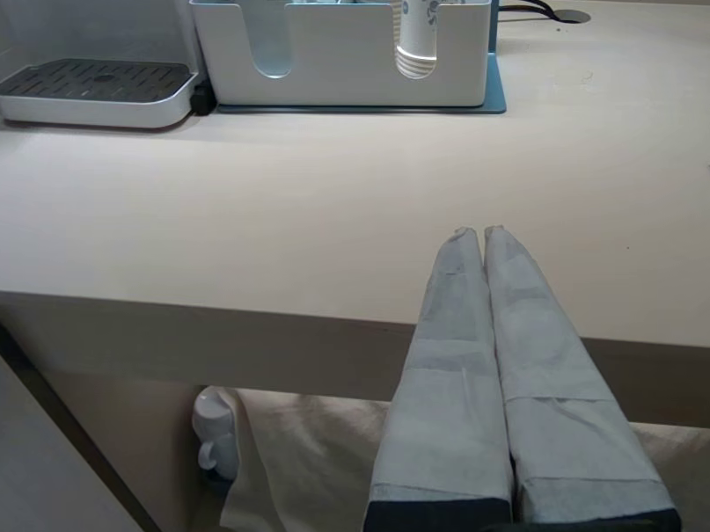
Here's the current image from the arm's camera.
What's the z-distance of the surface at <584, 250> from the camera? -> Approximately 41.6 cm
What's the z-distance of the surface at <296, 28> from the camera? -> Approximately 56.0 cm
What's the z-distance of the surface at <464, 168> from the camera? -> Approximately 51.3 cm
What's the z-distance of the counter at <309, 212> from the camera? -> Approximately 47.9 cm
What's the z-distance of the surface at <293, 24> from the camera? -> Approximately 55.8 cm
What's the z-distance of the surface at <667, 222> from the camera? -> Approximately 43.1 cm
